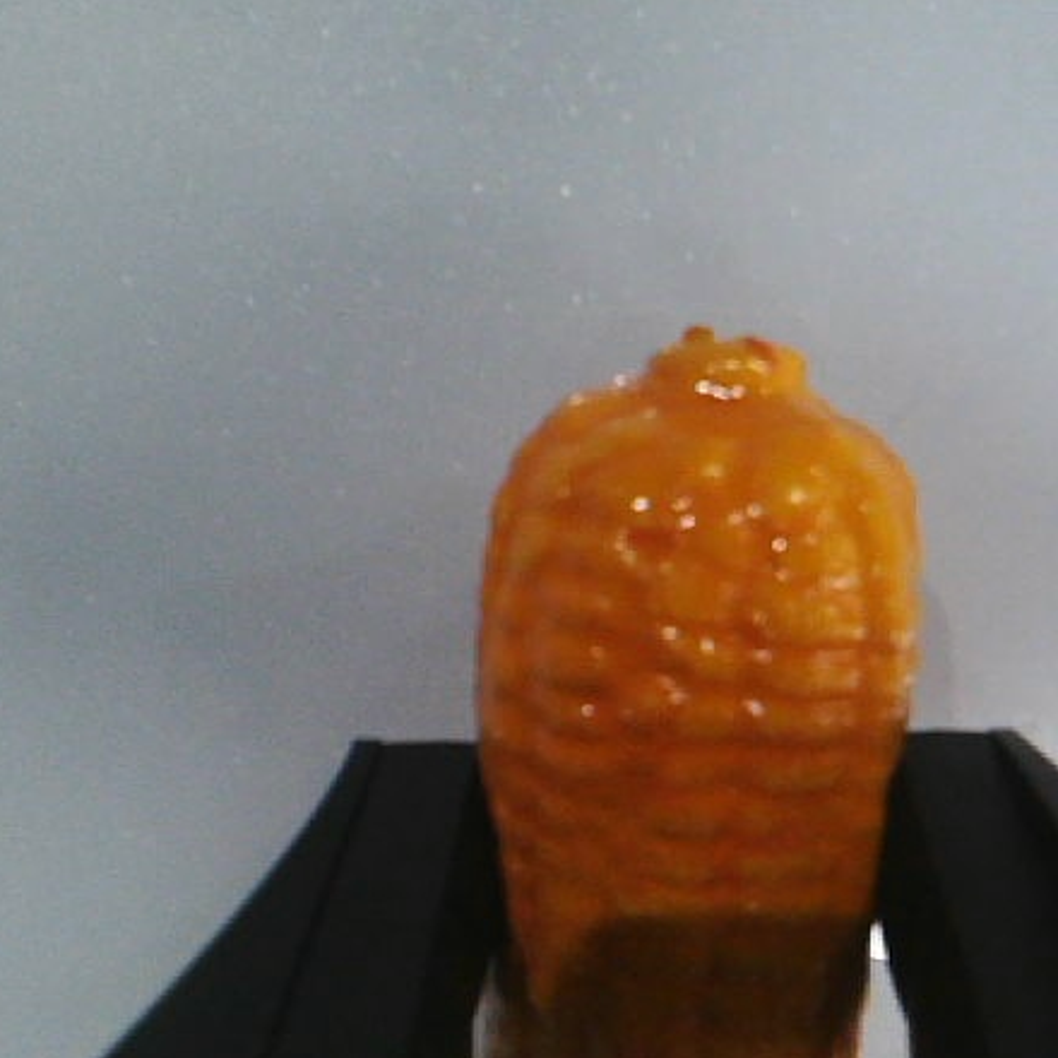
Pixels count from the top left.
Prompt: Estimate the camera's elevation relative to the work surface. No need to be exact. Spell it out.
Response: Six inches.

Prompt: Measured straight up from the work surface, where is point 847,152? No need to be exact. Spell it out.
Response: Zero inches.

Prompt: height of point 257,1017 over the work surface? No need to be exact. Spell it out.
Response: Three inches.

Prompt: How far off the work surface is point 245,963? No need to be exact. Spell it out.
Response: Three inches.

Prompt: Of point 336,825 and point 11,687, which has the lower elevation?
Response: Point 11,687.

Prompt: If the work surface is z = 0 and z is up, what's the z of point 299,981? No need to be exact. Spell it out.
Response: Three inches.

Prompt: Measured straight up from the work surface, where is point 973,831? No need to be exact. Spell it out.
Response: Two inches.

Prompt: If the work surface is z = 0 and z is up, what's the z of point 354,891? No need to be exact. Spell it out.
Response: Three inches.

